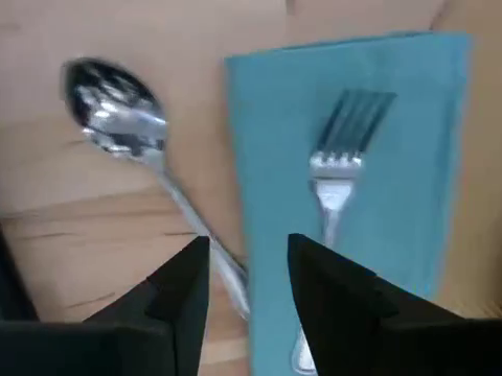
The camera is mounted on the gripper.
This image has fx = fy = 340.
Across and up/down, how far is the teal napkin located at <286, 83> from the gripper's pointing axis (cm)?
The alignment correction needed for the teal napkin located at <286, 83> in the end effector's frame is 2.3 cm right and 4.9 cm up.
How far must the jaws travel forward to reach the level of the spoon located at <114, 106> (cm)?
About 7.1 cm along the axis.
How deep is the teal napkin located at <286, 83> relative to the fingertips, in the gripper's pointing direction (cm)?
The teal napkin located at <286, 83> is 7.9 cm ahead.
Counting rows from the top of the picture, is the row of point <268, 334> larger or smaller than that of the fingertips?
The row number is larger for point <268, 334>.
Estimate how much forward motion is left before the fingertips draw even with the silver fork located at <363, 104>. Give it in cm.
8.0 cm or so.
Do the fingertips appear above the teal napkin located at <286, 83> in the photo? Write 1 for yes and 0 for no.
0.
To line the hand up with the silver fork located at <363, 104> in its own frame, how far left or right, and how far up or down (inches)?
To center the silver fork located at <363, 104> on the tool axis, the gripper moves 2.5 in right and 1.5 in up.
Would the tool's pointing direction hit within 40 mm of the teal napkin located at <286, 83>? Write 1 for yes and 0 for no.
0
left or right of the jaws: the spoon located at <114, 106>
Left, I think.
